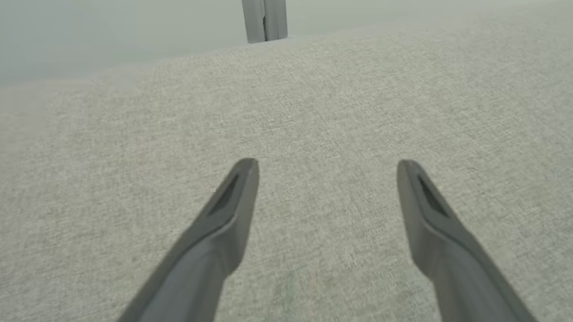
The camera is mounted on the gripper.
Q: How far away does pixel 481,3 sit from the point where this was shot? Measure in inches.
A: The depth is 28 in.
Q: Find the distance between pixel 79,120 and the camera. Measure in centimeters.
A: Estimated at 24 cm.
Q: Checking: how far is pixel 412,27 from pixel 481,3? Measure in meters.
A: I'd say 0.53 m.
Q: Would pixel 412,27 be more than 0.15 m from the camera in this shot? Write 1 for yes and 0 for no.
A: 1
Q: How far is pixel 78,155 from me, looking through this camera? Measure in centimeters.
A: Estimated at 21 cm.
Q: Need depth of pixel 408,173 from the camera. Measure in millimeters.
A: That's 96 mm.
